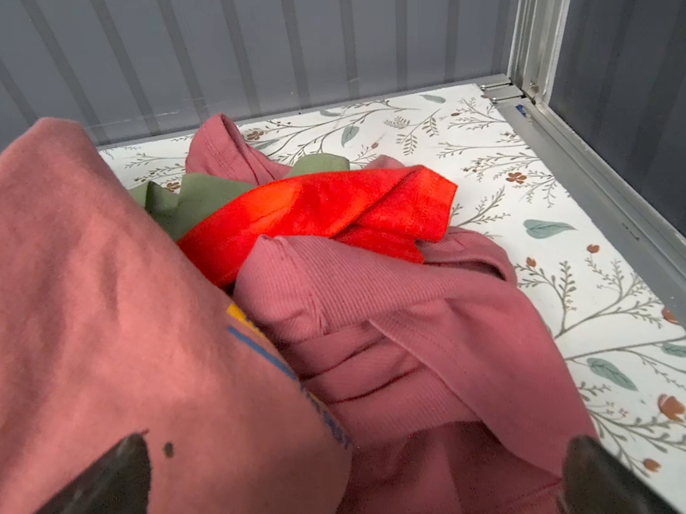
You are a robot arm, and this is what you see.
For alignment with the cloth at (381, 207), the direction of travel is right.
The gap from the gripper tips to the dusty-rose fleece garment at (5, 328) is around 104 millimeters.
The approach depth from the fingertips to the cloth at (381, 207) is about 136 millimeters.
